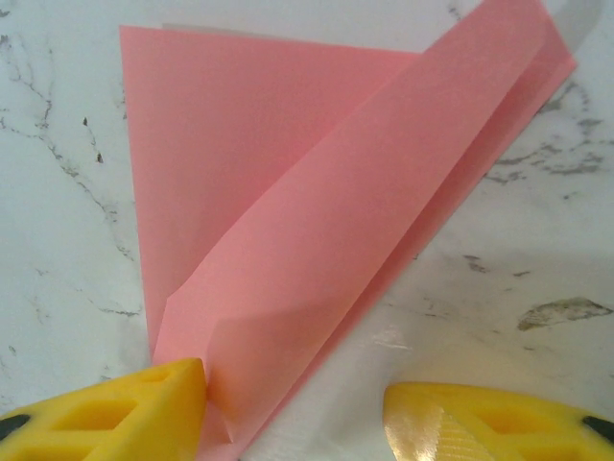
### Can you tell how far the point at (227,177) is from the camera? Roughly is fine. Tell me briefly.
9 cm or so.

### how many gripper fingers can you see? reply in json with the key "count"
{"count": 2}

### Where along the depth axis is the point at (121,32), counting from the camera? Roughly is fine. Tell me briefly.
Its depth is about 9 cm.

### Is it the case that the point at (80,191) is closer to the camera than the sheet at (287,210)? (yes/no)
No.

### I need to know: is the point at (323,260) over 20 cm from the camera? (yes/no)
No.

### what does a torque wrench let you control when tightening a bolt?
how much torque is applied

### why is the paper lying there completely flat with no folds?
it isn't flat, it's been folded over diagonally.

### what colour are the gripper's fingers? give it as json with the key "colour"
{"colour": "yellow"}

